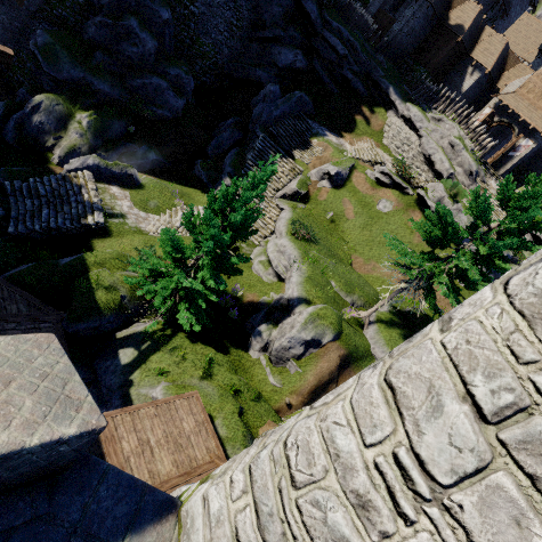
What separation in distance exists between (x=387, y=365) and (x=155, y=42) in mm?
29423

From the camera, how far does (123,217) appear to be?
19749 millimetres

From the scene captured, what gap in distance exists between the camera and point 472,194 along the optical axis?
15.4m

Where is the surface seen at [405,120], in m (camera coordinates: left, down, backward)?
(-12.05, -13.46, -33.49)

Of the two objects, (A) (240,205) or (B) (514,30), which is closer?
(A) (240,205)

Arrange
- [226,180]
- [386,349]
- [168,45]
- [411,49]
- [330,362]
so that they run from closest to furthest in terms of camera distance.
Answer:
[330,362] < [386,349] < [226,180] < [168,45] < [411,49]

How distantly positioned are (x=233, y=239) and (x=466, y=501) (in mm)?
12736

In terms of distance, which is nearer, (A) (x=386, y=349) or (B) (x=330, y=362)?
(B) (x=330, y=362)

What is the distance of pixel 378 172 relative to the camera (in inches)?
1102

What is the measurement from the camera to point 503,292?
7.17 feet

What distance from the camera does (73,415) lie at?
2.78 meters

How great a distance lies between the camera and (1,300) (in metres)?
11.2

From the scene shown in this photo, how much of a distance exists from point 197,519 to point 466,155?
34.2 m

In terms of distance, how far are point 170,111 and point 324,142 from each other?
12.3m

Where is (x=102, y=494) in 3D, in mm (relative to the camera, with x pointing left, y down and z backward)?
(1610, 2132, -3374)

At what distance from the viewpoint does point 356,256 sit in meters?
24.0

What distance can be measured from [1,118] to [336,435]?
2745cm

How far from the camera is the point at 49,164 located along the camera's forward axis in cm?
2202

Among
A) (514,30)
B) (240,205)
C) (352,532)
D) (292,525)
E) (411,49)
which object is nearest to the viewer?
(352,532)

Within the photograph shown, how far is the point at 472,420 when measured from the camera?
196 centimetres

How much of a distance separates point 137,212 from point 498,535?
70.1 feet

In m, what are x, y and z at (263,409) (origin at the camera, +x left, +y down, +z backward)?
(0.30, 5.04, -13.11)

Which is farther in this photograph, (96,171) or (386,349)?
(96,171)
